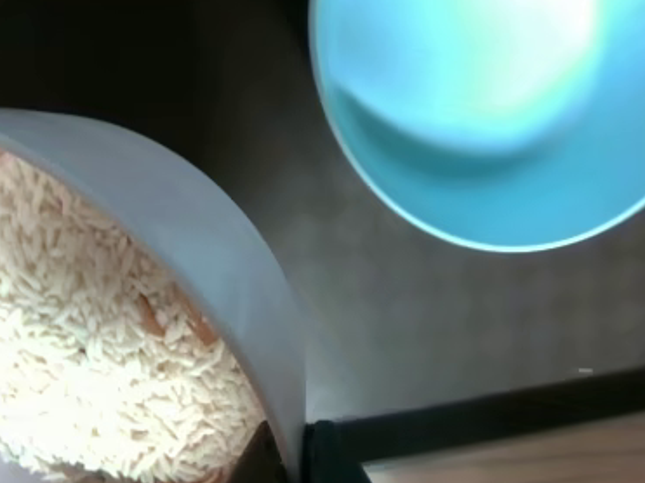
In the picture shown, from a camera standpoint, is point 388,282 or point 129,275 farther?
point 388,282

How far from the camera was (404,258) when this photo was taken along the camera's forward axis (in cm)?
20.5

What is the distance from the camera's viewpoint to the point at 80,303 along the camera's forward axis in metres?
0.12

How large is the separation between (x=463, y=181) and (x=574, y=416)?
4.40 inches

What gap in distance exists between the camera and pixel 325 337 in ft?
0.68

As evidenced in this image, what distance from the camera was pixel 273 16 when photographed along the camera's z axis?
7.11 inches

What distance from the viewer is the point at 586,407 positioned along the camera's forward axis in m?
0.23

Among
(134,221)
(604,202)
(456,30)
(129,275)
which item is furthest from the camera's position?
(456,30)

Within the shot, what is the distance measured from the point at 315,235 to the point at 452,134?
0.06 meters

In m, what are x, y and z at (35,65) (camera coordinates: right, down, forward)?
(-0.090, -0.055, 0.171)

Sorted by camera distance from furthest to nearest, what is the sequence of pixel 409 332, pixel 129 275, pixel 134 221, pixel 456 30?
1. pixel 409 332
2. pixel 456 30
3. pixel 129 275
4. pixel 134 221

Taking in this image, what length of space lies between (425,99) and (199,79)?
75 mm

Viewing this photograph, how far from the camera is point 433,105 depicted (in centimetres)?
19.4

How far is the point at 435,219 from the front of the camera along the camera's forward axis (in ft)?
0.54

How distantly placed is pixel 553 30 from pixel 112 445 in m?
0.18

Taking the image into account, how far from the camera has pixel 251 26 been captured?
180 mm

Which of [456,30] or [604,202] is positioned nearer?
[604,202]

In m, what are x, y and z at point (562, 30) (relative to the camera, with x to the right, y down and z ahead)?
(0.080, -0.070, 0.193)

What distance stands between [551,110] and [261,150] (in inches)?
3.88

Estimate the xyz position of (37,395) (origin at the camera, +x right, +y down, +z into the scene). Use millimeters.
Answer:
(-68, 37, 131)

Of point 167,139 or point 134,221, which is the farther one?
point 167,139

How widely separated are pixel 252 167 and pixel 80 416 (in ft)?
0.31

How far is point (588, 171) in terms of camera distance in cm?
17.3
